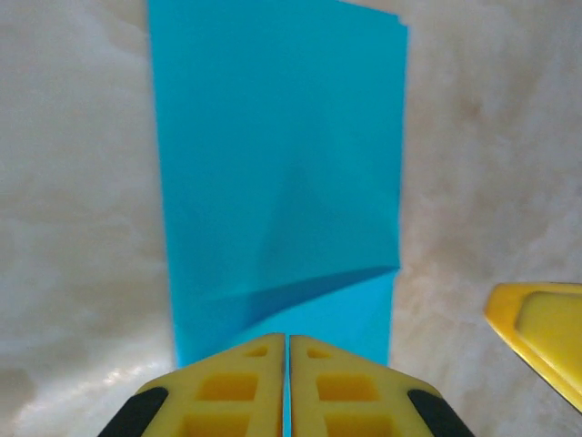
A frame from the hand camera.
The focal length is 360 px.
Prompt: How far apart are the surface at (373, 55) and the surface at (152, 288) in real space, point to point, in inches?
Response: 4.4

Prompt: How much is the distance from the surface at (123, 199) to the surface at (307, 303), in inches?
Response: 2.9

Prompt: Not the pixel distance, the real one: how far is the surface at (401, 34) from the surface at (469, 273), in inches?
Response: 5.1

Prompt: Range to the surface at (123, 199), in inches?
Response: 3.7

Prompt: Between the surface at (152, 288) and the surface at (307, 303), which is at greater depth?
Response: surface at (307, 303)

